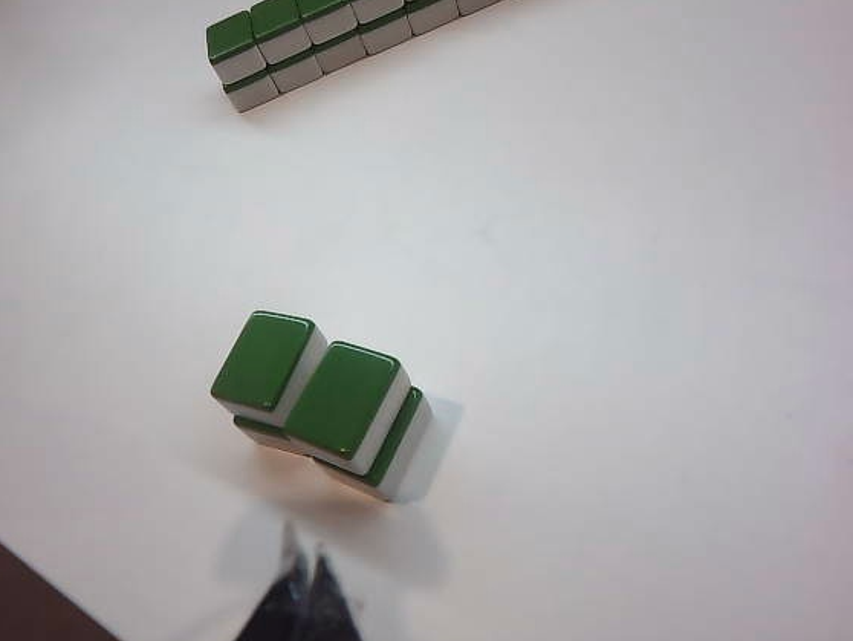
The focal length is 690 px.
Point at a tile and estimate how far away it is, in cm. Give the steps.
Pixel: (341, 418)
Endpoints: (321, 458), (375, 352)
Size in the image = sqrt((375 - 321)**2 + (458 - 352)**2) = 119 px
Physical size ~ 4.5 cm
Depth = focal length * physical size / size in the image = 690 * 4.5 / 119 = 26.1 cm
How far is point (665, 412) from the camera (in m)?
0.265
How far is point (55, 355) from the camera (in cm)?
40.2
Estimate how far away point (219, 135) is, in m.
0.476
